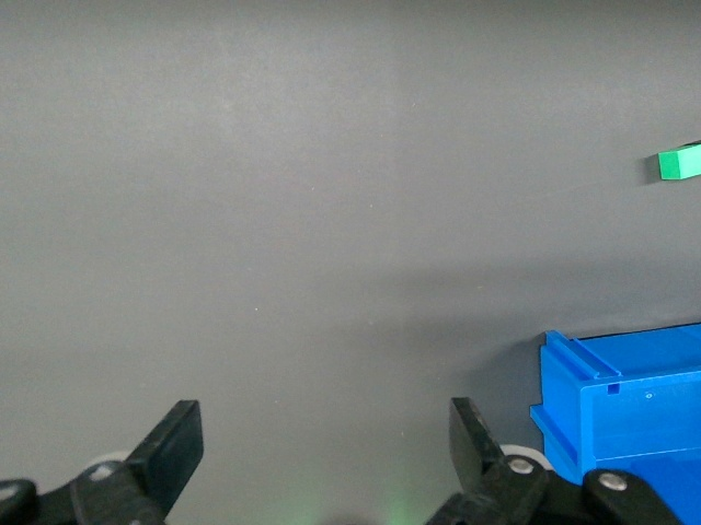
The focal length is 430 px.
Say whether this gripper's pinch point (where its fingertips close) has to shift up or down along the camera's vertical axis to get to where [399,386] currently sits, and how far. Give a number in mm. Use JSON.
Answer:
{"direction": "down", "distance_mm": 112}

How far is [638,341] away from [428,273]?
0.953 ft

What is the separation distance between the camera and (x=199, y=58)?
515 millimetres

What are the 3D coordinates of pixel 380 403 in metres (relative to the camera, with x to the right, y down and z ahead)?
(0.039, 0.200, 0.622)

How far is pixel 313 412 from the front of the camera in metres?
0.627

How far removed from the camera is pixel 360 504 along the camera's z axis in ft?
2.179

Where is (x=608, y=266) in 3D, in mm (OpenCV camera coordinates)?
(347, -1, 574)

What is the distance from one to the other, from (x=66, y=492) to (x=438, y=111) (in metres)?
0.523

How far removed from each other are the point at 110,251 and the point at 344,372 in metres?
0.363

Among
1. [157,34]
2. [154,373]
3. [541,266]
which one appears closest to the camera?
[157,34]

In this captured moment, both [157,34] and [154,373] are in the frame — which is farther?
[154,373]

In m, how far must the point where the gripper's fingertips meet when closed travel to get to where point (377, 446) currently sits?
0.522

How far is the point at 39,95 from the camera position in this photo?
20.65 inches

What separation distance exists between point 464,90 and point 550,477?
50.5 centimetres

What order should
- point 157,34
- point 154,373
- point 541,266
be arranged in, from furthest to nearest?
1. point 154,373
2. point 541,266
3. point 157,34

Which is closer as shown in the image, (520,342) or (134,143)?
(134,143)

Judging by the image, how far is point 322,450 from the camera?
642mm

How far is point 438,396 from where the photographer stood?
619 mm

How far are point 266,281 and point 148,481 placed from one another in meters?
0.472

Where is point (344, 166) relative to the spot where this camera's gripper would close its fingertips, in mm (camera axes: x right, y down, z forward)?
(-2, -191, 381)

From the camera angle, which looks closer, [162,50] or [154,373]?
[162,50]

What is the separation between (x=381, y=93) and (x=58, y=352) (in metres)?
0.576

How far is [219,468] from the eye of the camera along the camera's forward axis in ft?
2.134

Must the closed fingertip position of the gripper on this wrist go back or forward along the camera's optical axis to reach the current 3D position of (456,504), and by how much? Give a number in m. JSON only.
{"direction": "back", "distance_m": 0.079}

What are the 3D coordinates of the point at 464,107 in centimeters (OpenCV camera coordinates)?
(13.9, -19.9, 52.8)

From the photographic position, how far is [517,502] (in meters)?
0.093

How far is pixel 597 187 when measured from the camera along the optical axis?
550mm
